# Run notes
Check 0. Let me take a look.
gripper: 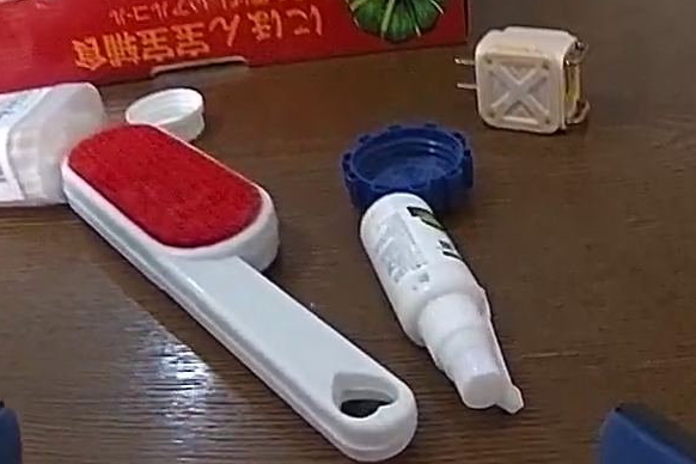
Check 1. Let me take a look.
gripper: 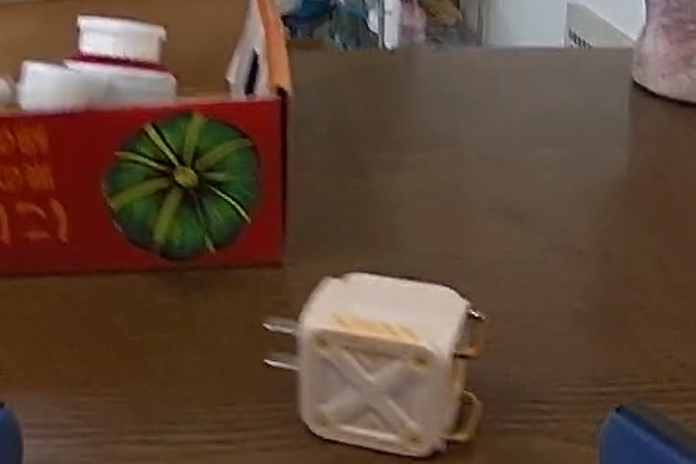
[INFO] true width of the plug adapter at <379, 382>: 0.052 metres
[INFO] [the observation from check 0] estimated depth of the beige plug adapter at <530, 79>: 0.395 metres
